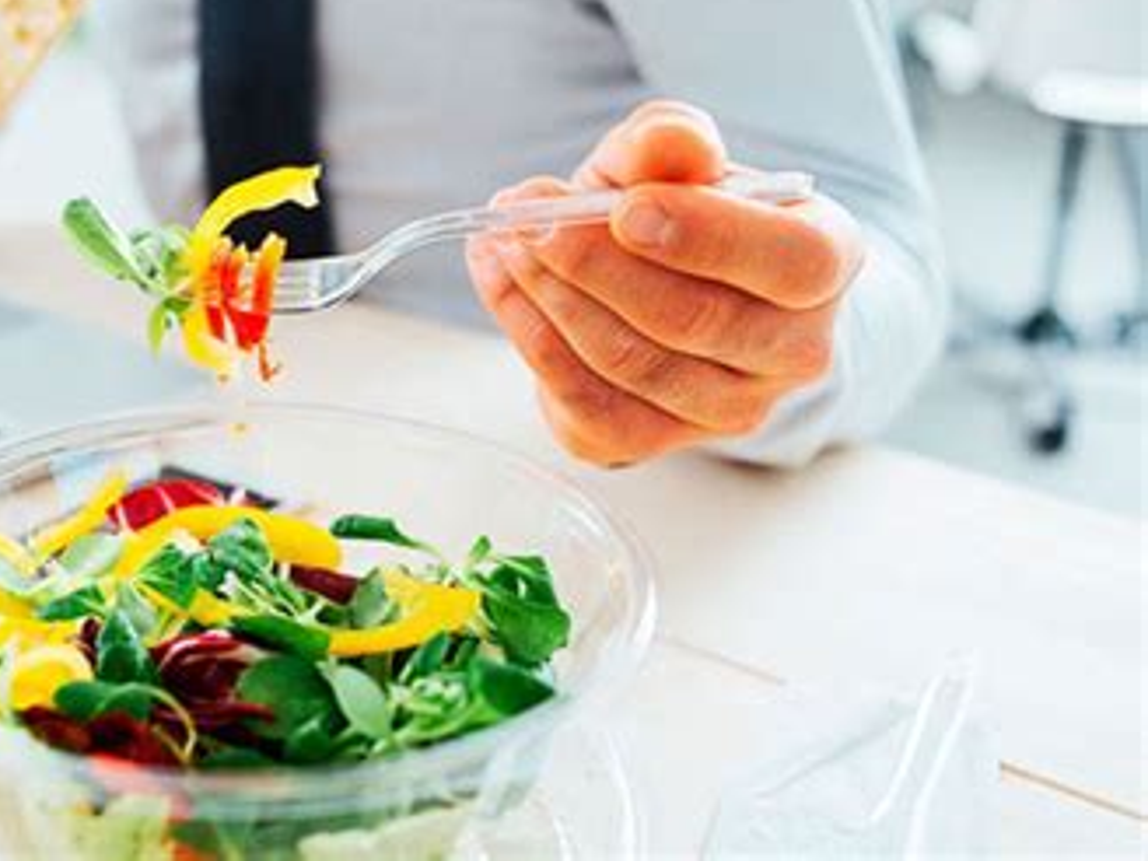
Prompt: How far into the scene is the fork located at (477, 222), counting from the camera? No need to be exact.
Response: about 62 cm

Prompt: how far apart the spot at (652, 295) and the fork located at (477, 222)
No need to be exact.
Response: about 5 cm

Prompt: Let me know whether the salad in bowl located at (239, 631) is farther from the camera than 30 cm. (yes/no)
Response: yes

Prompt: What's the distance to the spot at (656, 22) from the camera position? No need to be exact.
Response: about 81 cm

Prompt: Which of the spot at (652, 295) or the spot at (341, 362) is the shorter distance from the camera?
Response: the spot at (652, 295)

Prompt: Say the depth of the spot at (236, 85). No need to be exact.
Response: about 90 cm

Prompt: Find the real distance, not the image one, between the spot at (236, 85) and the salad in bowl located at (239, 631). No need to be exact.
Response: about 39 cm

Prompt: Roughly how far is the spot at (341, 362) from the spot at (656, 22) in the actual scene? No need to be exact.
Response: about 15 cm

